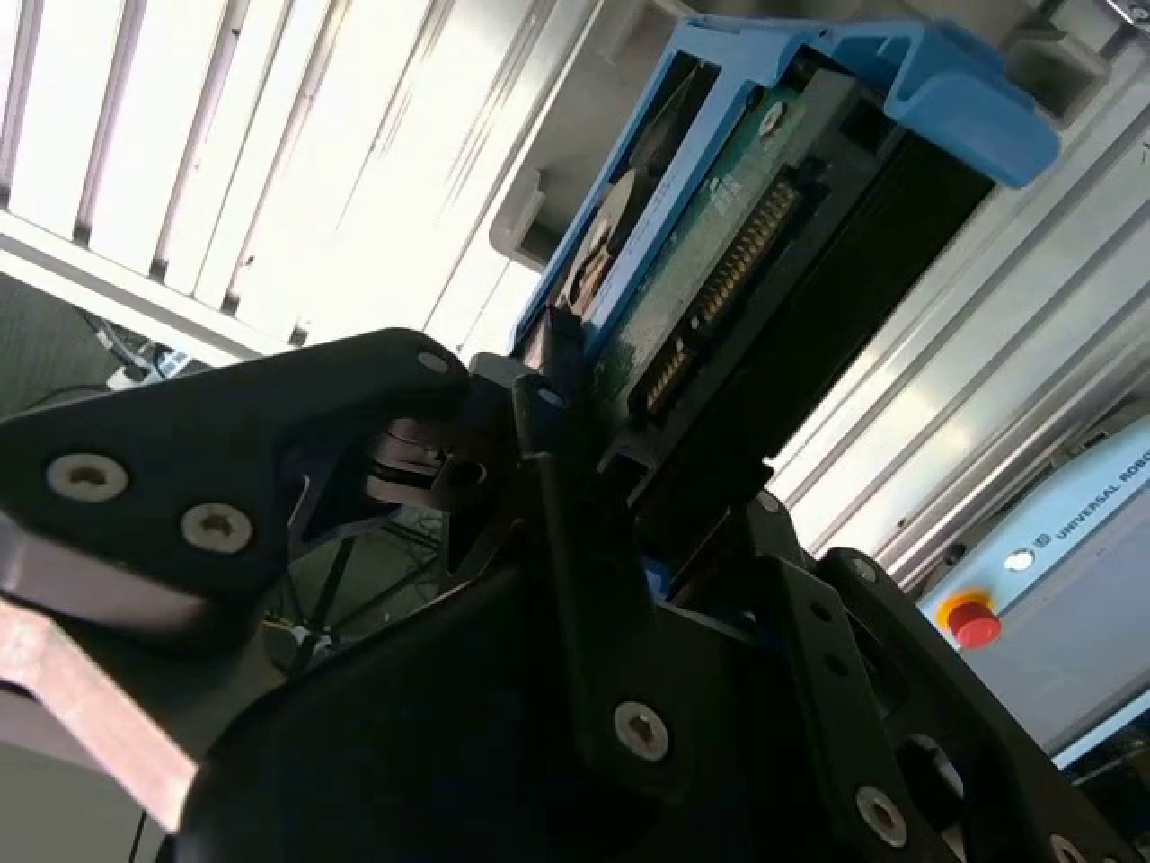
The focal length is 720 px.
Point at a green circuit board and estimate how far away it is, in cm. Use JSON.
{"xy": [748, 162], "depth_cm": 11.7}
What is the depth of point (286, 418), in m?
0.086
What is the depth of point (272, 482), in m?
0.076
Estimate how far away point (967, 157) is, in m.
0.088
